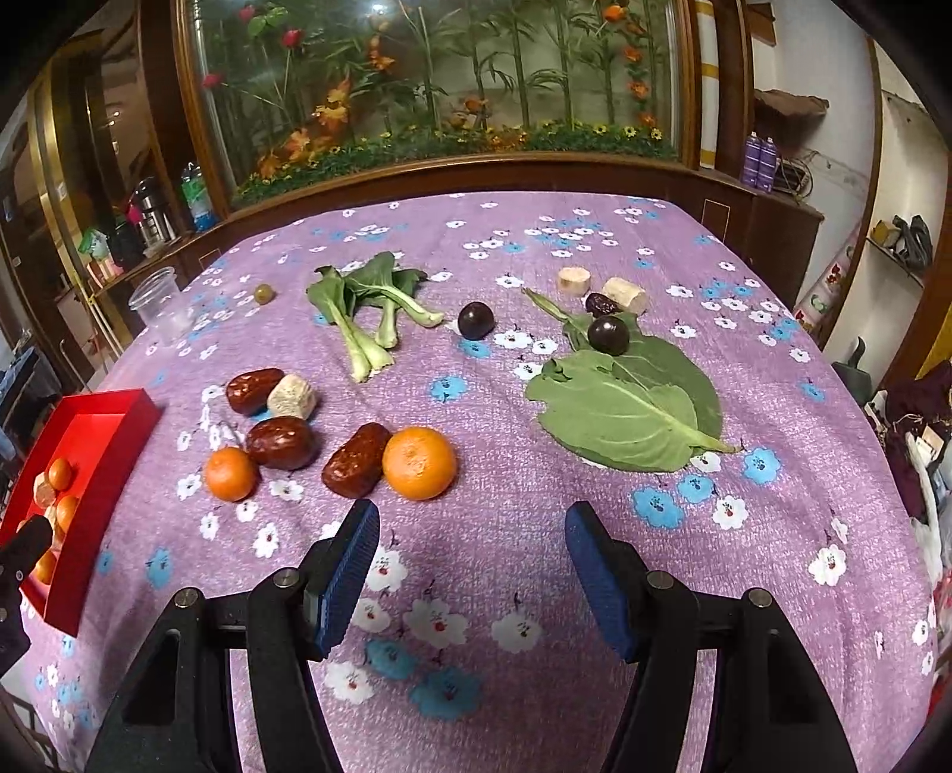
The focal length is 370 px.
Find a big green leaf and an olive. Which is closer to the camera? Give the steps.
Big green leaf: at (610, 420), depth ≈ 19.2 cm
Olive: at (477, 320), depth ≈ 25.5 cm
Compare the depths: 19.2 < 25.5
Answer: big green leaf
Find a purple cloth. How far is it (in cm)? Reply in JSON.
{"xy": [470, 661], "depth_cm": 12.3}
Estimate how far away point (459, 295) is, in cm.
31.3
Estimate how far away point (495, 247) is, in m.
0.381
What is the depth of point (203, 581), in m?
0.148
